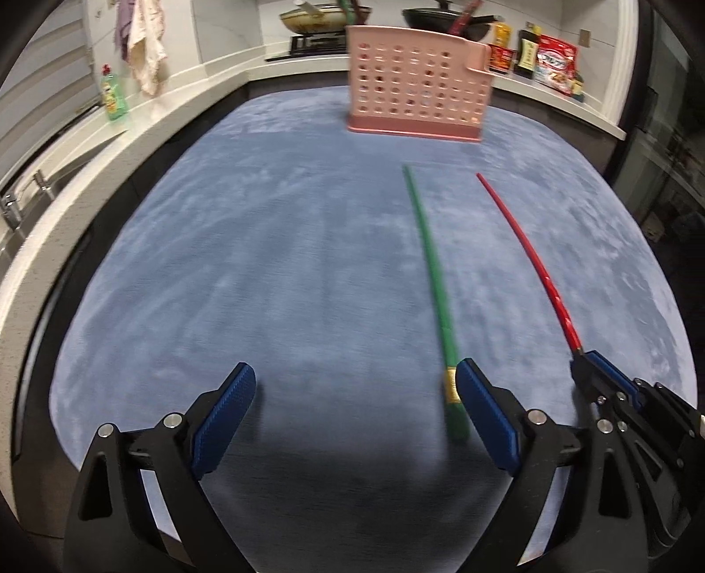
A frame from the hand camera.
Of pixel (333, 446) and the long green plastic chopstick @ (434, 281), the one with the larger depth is the long green plastic chopstick @ (434, 281).
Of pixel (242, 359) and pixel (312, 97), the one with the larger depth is pixel (312, 97).
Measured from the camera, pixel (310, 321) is 15.5 cm away.
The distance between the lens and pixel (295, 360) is 14.2 cm.
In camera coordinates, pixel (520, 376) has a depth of 13.2 cm.
